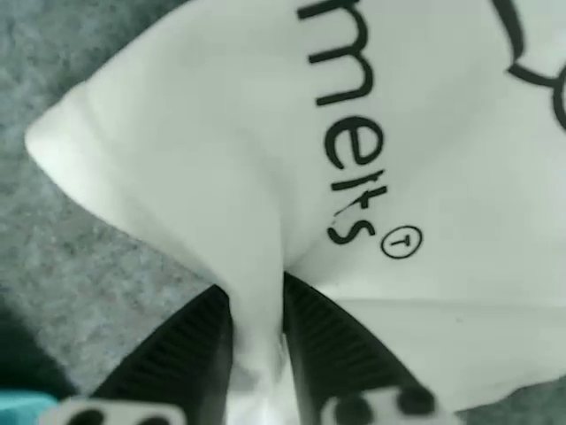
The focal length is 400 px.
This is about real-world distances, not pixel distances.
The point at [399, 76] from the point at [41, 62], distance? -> 81 millimetres
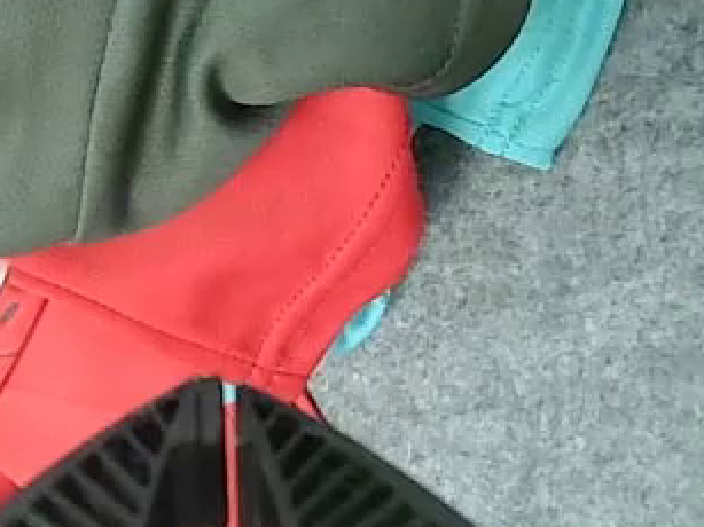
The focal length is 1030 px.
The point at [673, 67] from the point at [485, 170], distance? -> 50 millimetres
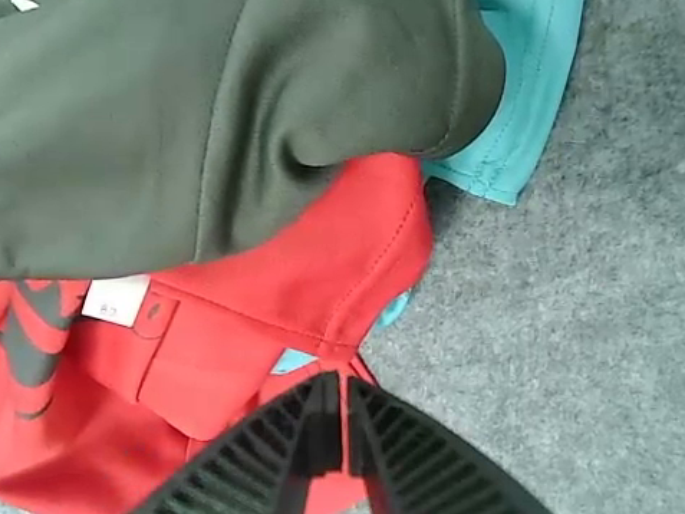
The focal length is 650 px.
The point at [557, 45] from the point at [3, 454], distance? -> 237 millimetres
